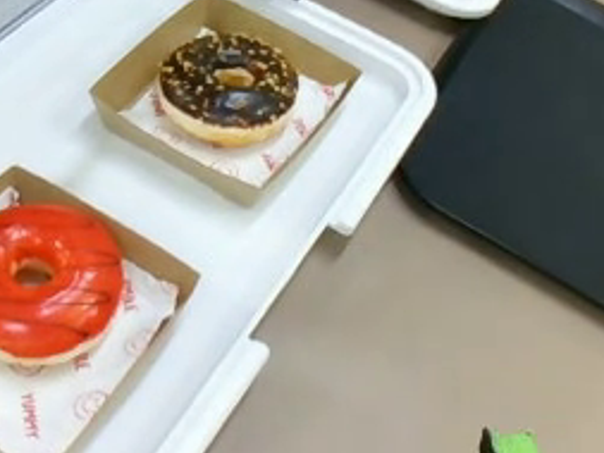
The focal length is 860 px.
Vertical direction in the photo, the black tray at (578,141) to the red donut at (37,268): down.
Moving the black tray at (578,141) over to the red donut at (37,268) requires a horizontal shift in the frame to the left.
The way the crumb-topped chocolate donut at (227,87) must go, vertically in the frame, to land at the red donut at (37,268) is down.
